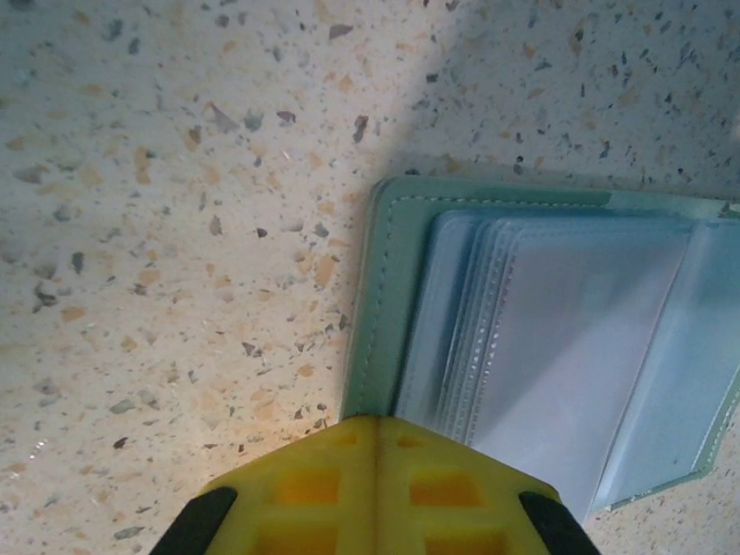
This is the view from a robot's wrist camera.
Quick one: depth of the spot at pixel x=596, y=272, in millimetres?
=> 92 millimetres
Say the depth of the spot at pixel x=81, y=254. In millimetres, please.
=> 62 millimetres
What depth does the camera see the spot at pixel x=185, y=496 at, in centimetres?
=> 8.3 centimetres
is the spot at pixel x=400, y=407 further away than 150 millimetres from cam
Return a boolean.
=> false
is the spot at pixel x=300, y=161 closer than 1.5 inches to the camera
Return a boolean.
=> false
